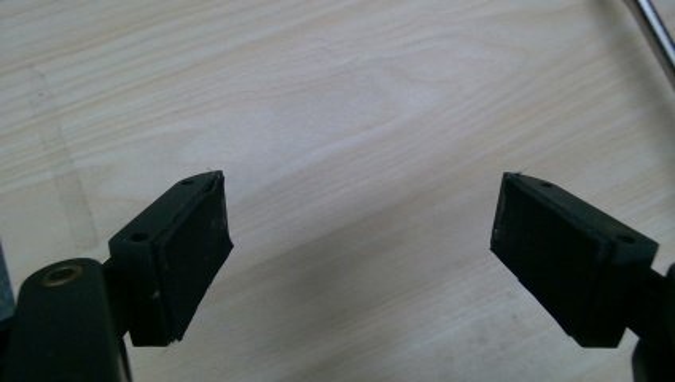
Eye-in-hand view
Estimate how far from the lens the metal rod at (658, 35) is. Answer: roughly 0.167 metres
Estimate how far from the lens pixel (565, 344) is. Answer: roughly 0.139 metres
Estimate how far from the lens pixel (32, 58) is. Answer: roughly 0.159 metres
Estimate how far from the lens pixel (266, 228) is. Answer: roughly 0.147 metres
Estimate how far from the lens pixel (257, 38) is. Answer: roughly 0.164 metres
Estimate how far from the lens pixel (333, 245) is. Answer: roughly 0.145 metres
